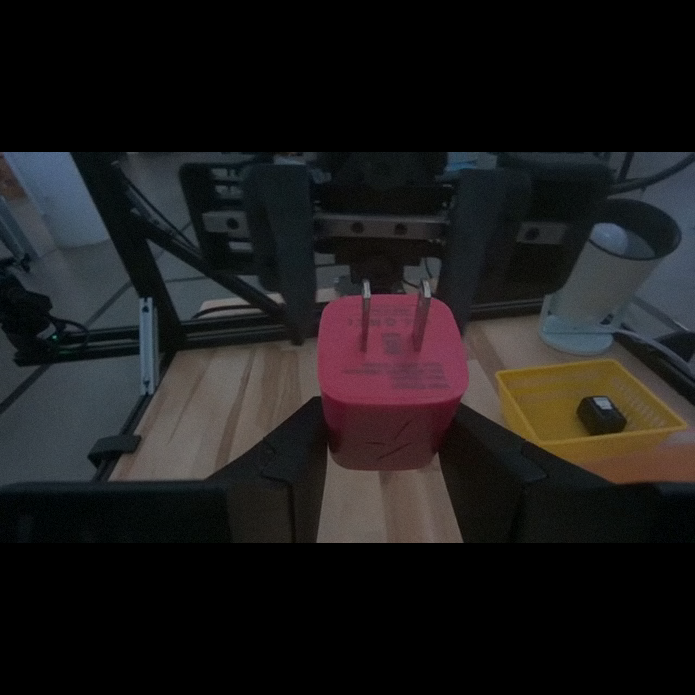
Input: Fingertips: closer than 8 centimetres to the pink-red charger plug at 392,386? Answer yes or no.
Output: Yes.
